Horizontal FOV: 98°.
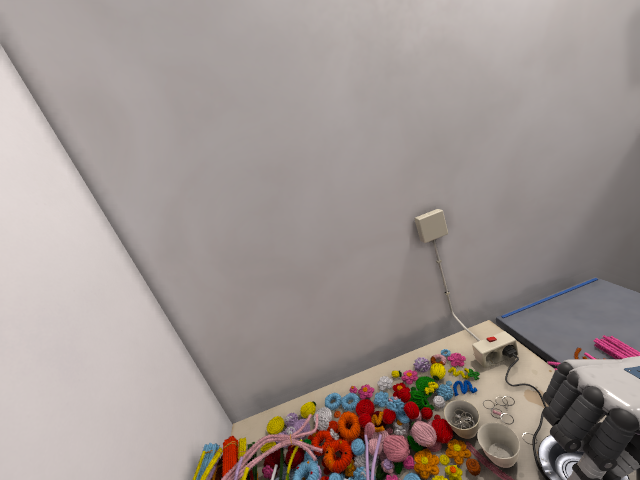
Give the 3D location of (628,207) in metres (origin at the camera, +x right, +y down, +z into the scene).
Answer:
(1.033, -0.109, 0.938)

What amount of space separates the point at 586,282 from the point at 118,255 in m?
1.40

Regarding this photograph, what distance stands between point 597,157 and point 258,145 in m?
1.04

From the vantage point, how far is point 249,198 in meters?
0.78

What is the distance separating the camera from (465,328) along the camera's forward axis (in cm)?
88.9

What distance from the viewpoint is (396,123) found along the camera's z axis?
2.541 ft

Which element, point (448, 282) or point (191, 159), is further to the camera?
point (448, 282)

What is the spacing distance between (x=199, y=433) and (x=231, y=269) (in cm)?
45.7

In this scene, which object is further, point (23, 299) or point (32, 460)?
point (23, 299)

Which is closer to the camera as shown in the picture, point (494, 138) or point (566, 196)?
point (494, 138)

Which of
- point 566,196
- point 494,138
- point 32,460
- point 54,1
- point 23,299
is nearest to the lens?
point 32,460

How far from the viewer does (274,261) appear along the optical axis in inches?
32.74

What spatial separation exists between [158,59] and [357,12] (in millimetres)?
497

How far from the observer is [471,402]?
2.220 feet

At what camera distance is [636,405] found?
32.9 centimetres

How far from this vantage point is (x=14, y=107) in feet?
1.96

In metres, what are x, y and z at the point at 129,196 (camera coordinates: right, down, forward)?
(-0.501, -0.114, 0.737)

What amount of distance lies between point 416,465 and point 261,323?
527 mm

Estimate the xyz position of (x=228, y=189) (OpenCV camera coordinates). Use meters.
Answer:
(-0.249, -0.137, 0.763)

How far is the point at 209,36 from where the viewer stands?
2.194 ft

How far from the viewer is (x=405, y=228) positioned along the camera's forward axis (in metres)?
0.86

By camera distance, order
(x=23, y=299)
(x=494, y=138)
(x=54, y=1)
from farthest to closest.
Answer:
(x=494, y=138) > (x=54, y=1) > (x=23, y=299)

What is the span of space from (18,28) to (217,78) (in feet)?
1.40
